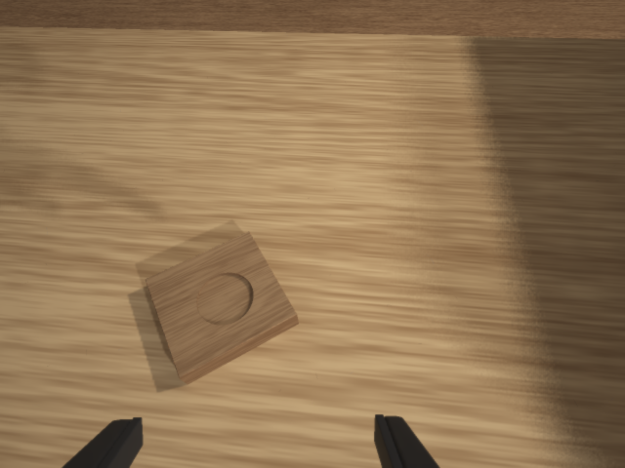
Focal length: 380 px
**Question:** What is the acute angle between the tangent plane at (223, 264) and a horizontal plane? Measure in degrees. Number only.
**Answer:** 0

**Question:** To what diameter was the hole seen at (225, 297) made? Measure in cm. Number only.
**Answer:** 3.8

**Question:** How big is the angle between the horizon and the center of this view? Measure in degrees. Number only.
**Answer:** 56

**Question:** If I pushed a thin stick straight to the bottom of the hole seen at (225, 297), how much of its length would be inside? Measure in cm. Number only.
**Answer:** 0.3

